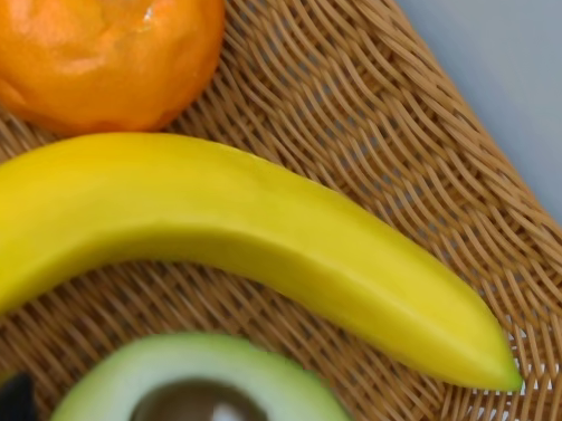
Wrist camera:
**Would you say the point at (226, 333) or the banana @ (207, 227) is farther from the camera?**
The point at (226, 333)

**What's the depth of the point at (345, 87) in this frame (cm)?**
23.4 centimetres

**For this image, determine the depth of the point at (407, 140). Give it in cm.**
23.6 centimetres

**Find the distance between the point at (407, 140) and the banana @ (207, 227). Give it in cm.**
8.9 centimetres

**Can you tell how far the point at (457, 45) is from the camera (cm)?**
23.8 centimetres

